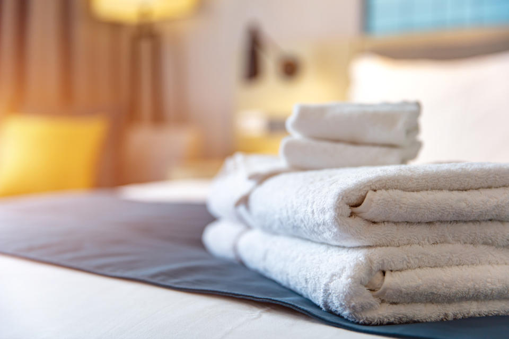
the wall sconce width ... 0.27 metres
